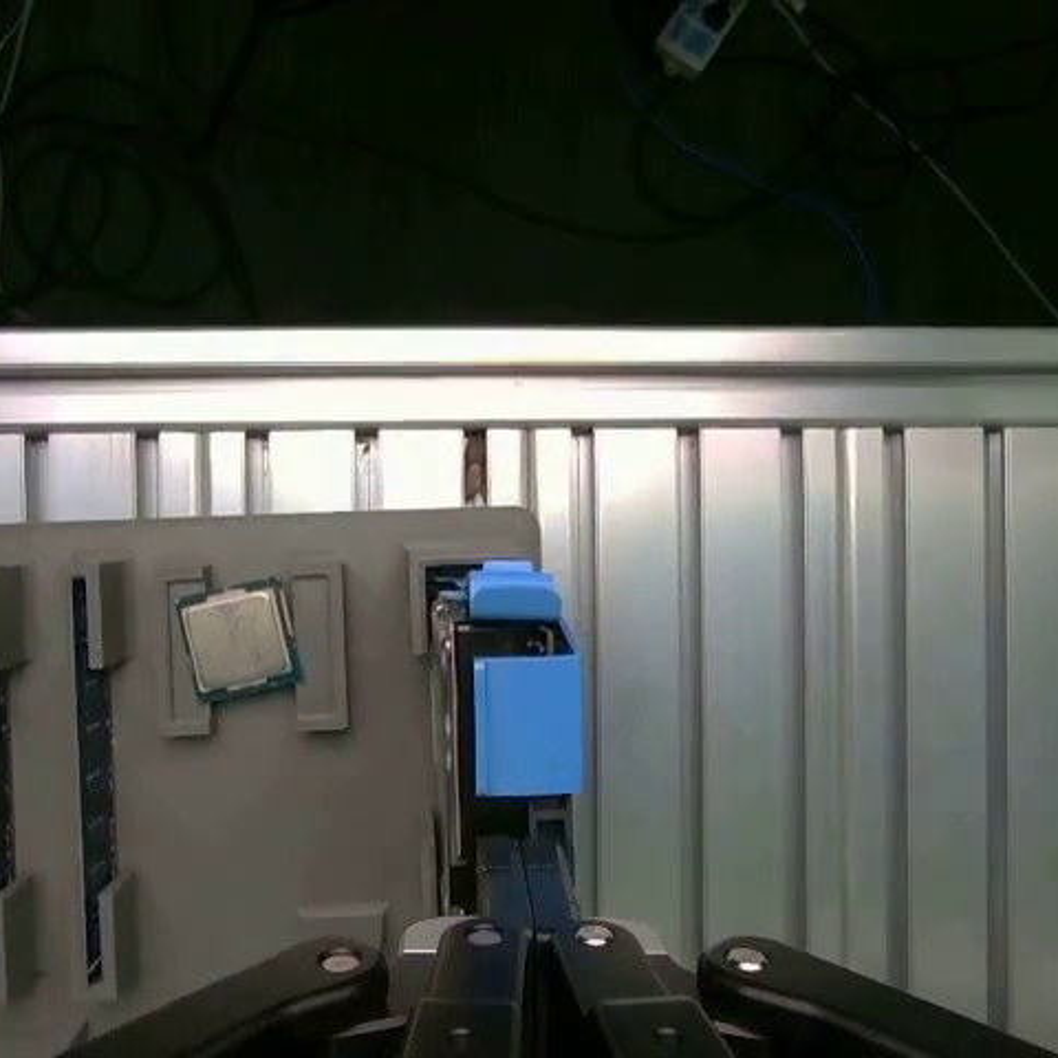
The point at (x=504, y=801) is 6.2 inches above the work surface.
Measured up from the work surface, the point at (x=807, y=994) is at 8.9 inches.
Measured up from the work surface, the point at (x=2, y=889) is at 0.9 inches.
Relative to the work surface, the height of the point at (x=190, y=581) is 0.8 inches.
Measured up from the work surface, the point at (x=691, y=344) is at 0.0 inches.
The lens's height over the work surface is 12.6 inches.
